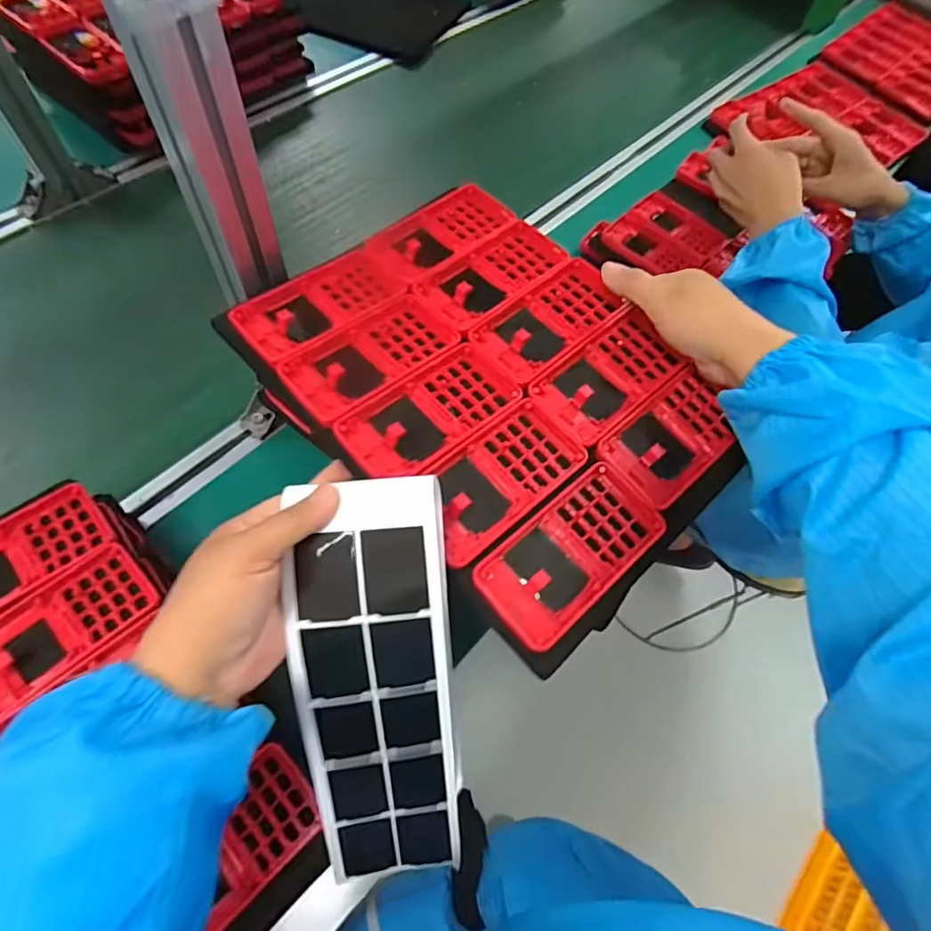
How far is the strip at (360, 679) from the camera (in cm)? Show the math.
Endpoints: (358, 479), (383, 871)
Real span: about 23.3 cm
Span in the image = sqrt((383 - 358)^2 + (871 - 479)^2) = 393 px
Focal length: about 530 px
Depth = focal length * real span / span in the image = 530 * 23.3 / 393 = 31.4 cm
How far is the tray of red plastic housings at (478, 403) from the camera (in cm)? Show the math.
Endpoints: (278, 286), (612, 620)
Real span: about 34.3 cm
Span in the image = sqrt((612 - 278)^2 + (620 - 286)^2) = 472 px
Depth = focal length * real span / span in the image = 530 * 34.3 / 472 = 38.5 cm
